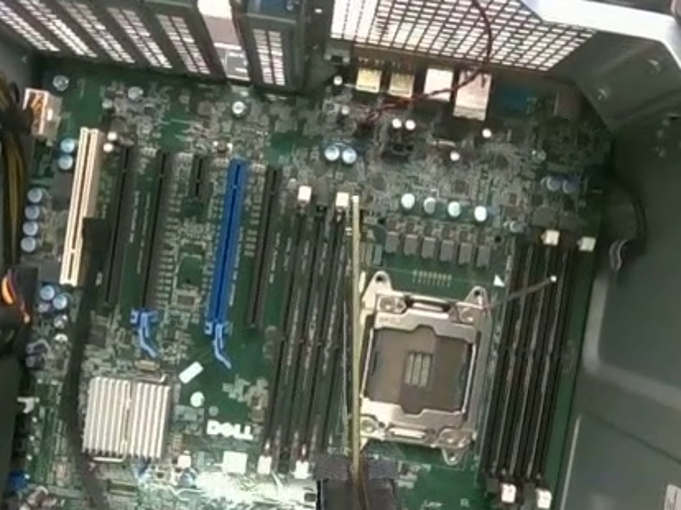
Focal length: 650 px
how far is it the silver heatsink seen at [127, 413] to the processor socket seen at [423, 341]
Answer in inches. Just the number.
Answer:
6.7
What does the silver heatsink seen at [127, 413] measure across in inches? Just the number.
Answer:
1.8
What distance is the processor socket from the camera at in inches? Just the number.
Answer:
14.4
